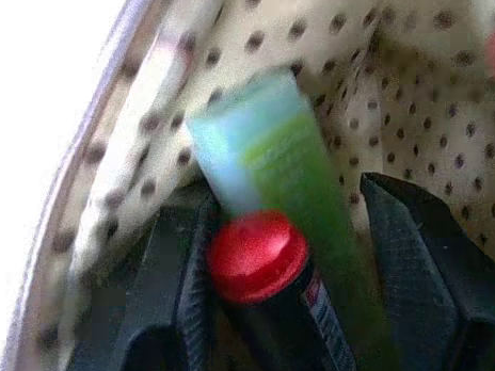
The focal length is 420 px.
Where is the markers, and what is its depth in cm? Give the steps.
Location: (280, 227)
Opposite edges: (244, 338), (330, 301)
Span in the image = √((330 - 244)² + (338 - 301)²) = 94 px
Actual span ≈ 1.8 cm
Distance = focal length · actual span / span in the image = 420 · 1.8 / 94 = 8.0 cm
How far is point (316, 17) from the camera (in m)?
0.091
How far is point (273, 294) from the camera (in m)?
0.072
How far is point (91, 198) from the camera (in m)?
0.074
